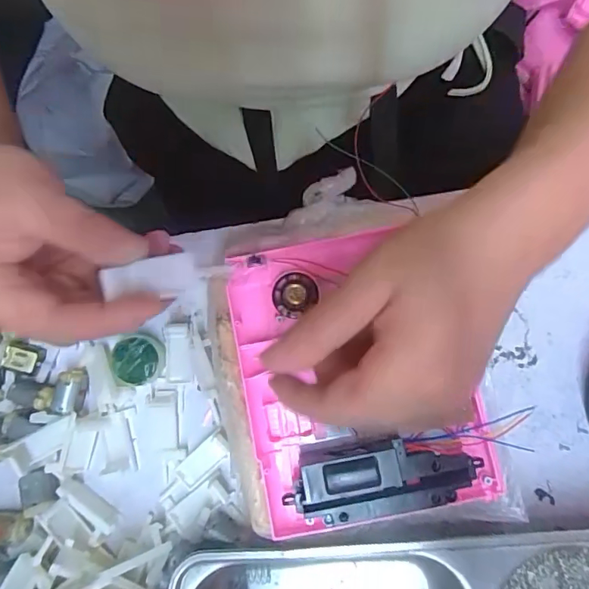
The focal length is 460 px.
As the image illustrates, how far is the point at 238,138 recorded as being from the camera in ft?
1.257

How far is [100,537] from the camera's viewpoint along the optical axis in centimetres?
28.4

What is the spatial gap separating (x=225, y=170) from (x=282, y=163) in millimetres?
88

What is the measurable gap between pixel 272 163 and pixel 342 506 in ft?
0.871

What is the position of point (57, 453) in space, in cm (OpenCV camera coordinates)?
(-15.1, 10.1, 29.6)

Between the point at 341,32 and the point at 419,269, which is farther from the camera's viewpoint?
the point at 341,32

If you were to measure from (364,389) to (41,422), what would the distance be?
0.724 ft

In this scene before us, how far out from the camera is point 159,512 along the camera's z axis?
299 mm

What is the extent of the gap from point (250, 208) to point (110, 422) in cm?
23.5

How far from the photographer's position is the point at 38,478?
0.291m

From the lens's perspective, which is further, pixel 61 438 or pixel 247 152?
pixel 247 152

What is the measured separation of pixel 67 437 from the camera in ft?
0.973

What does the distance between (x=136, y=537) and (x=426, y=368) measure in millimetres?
230

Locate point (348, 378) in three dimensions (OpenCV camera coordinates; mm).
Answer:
(22, 35, 192)

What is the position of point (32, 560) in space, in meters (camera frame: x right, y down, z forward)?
(-0.150, 0.152, 0.264)

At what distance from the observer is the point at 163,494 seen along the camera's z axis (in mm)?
300

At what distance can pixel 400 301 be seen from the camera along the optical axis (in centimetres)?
18.5

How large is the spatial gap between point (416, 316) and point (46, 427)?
245mm

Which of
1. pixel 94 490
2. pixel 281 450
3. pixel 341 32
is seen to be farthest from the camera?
pixel 94 490

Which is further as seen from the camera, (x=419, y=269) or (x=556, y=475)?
(x=556, y=475)

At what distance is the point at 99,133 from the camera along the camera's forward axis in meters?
0.605

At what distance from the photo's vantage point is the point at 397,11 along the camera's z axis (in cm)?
22.1

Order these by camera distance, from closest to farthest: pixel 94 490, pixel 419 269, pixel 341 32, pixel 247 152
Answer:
pixel 419 269
pixel 341 32
pixel 94 490
pixel 247 152
